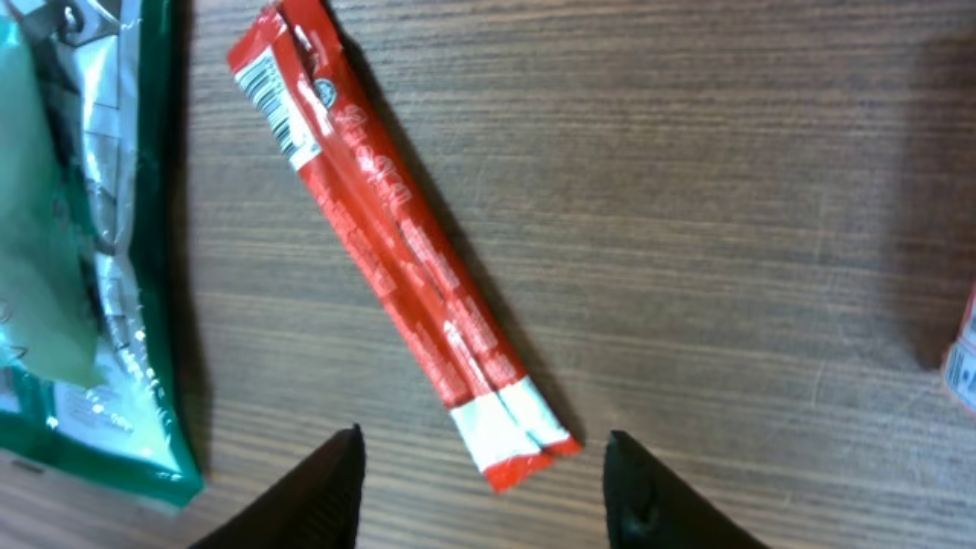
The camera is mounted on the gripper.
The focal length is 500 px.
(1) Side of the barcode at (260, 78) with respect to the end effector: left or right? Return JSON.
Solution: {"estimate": "left"}
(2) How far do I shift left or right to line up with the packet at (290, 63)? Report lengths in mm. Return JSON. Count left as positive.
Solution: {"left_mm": 53}
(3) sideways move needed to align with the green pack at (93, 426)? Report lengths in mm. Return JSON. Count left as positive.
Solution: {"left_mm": 165}
